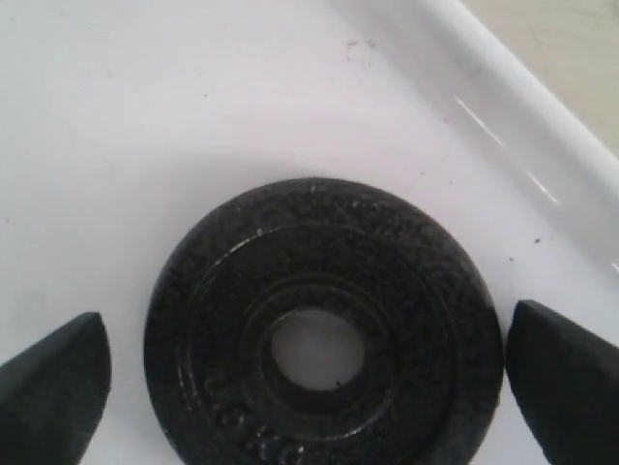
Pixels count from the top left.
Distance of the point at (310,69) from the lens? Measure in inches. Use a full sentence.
The distance from the camera to the point at (310,69) is 5.1 inches.
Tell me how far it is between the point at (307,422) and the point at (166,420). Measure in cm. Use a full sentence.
The estimated distance from the point at (166,420) to the point at (307,422) is 3.7 centimetres.
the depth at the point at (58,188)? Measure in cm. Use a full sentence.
The point at (58,188) lies at roughly 14.1 centimetres from the camera.
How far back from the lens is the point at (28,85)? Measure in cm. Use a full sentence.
Seen from the camera, the point at (28,85) lies at a depth of 14.0 centimetres.
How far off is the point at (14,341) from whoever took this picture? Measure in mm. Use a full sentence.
The range from the camera to the point at (14,341) is 147 millimetres.
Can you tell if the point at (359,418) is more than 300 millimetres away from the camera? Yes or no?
No
